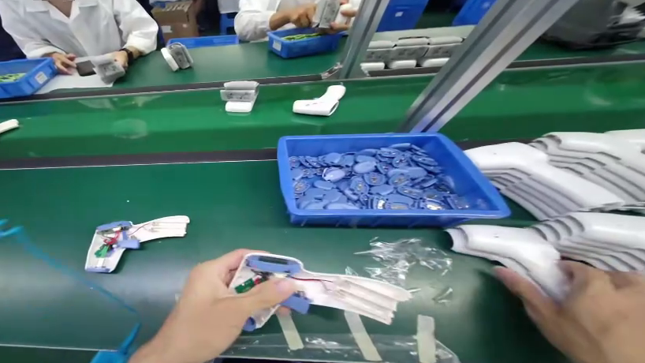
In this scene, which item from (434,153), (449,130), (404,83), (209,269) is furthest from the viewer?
(449,130)

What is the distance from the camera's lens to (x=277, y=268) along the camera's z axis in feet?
0.75

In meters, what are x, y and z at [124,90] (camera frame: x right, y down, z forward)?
(-0.544, -0.359, 0.550)

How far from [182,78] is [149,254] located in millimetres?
738

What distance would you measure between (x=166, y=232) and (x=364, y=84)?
26.62 inches

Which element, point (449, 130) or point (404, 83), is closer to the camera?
point (404, 83)

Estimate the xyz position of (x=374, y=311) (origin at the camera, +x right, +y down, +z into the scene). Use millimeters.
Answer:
(39, 148, 253)

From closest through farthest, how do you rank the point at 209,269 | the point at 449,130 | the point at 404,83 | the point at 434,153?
the point at 209,269 → the point at 434,153 → the point at 404,83 → the point at 449,130

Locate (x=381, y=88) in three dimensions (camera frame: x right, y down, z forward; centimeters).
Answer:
(13.8, -32.2, 73.9)

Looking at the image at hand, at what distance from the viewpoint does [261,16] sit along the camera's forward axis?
82.4cm

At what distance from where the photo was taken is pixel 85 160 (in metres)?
0.43

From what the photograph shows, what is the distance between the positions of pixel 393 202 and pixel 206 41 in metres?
1.63

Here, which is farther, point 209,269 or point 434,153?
point 434,153

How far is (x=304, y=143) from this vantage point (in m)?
0.43

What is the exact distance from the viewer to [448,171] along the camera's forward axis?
17.82 inches

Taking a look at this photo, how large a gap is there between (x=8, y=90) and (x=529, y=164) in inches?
45.83

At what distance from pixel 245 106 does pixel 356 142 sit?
28.1cm

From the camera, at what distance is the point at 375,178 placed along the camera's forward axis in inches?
17.25

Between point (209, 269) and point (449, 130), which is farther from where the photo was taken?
point (449, 130)

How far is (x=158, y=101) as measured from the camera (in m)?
1.02

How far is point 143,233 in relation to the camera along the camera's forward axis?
0.972 ft

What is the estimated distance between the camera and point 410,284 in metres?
0.37

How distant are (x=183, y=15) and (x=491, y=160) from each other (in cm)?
301.3
